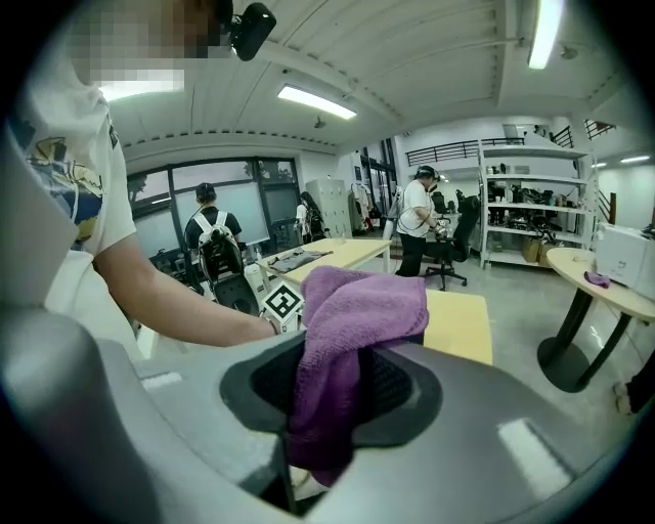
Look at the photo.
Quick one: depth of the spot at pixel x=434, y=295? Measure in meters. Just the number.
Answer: 0.54
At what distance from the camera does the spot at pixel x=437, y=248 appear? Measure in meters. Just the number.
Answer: 1.63
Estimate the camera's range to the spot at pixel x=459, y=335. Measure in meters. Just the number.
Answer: 0.34
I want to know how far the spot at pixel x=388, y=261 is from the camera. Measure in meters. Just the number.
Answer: 1.43
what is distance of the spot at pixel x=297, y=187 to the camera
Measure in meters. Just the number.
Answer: 3.42
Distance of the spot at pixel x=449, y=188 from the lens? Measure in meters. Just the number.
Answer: 6.32
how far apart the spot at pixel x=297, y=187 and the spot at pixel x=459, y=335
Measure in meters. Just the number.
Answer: 3.83
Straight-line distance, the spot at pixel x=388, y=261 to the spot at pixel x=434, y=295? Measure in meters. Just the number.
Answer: 0.91
